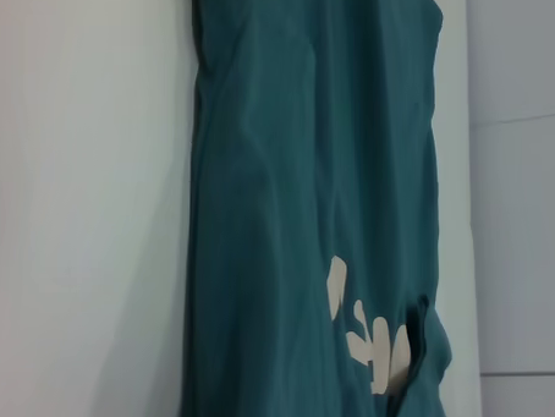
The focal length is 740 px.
The picture puts pixel (407, 7) at a depth of twenty-eight inches.
Taking depth into account, pixel (407, 7) and pixel (238, 20) are eighteen inches apart.
Of pixel (212, 176) and pixel (483, 49), the more remote from the camera is pixel (483, 49).
Pixel (515, 132) sits forty-five inches from the camera.
The range from the camera to pixel (238, 20) is eleven inches.
